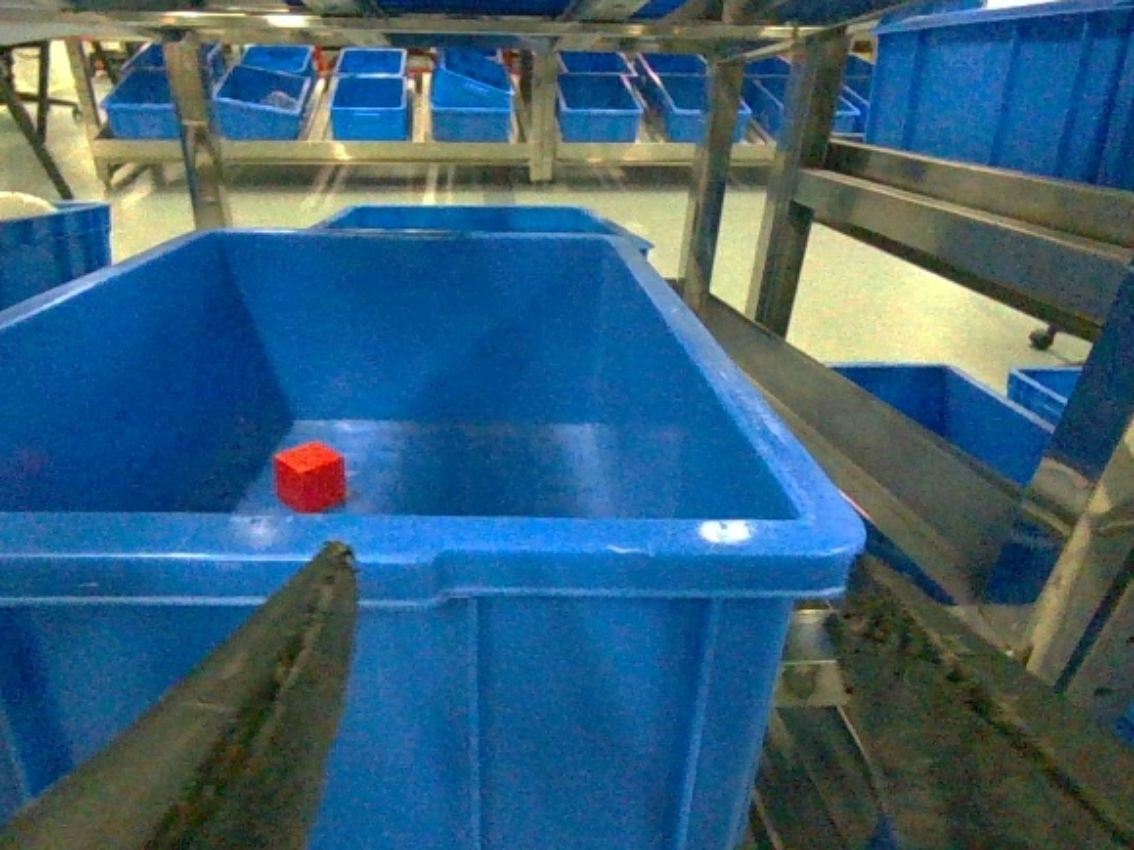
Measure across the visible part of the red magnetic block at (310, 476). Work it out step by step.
True size ≈ 4.7 cm
Endpoints: (276, 476), (345, 476)
Size in the image = 345 − 276 = 69 px
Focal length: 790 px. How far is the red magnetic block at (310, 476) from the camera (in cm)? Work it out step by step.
Distance from the camera = focal length × true size / size in the image = 790 × 4.7 / 69 = 53.8 cm
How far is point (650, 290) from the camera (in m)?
0.478
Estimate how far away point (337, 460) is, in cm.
54.7
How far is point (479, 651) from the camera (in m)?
0.220
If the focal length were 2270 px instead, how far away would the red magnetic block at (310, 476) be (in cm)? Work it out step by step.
Distance from the camera = focal length × true size / size in the image = 2270 × 4.7 / 69 = 154.6 cm
